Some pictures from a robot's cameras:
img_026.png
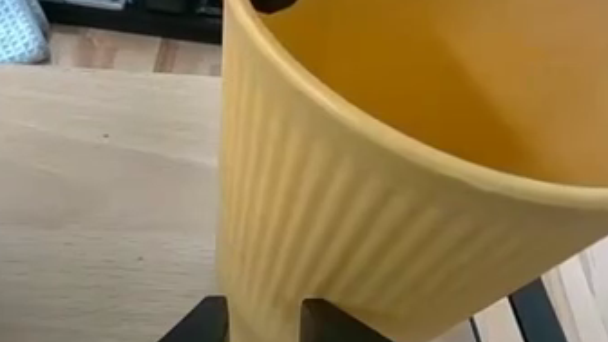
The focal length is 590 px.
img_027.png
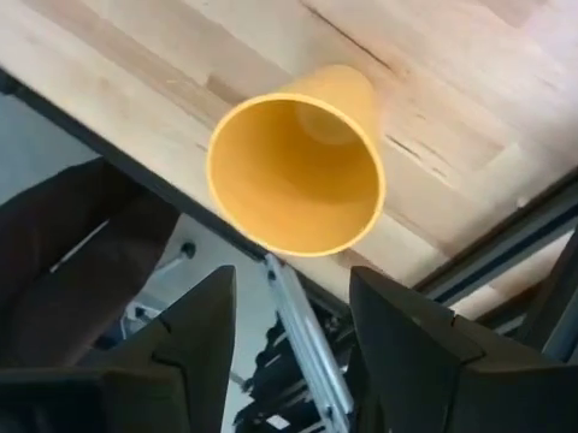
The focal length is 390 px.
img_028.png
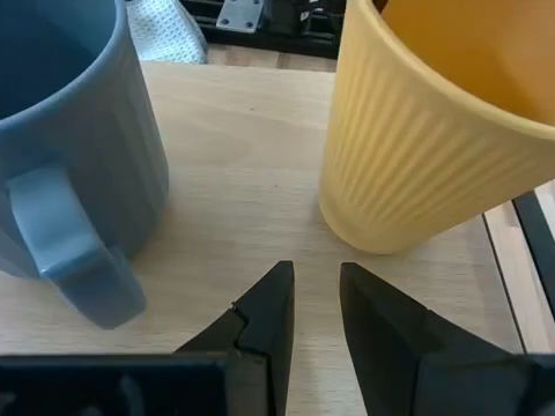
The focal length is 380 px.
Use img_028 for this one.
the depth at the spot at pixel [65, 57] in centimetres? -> 15.0
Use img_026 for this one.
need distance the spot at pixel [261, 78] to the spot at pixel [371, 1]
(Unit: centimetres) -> 6.6
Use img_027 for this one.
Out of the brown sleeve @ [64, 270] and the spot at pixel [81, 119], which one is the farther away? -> brown sleeve @ [64, 270]
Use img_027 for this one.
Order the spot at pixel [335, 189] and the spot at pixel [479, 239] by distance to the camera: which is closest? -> spot at pixel [335, 189]
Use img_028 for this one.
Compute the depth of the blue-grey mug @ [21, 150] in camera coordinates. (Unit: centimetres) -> 8.6
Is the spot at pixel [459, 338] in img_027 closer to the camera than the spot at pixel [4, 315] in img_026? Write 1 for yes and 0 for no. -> 1
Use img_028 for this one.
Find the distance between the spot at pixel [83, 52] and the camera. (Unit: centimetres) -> 14.8
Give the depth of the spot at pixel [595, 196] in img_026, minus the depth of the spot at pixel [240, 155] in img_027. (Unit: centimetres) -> -12.2
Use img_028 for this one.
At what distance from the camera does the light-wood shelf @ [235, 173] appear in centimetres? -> 19.1
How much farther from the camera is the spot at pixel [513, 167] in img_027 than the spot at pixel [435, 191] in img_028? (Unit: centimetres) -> 15.2
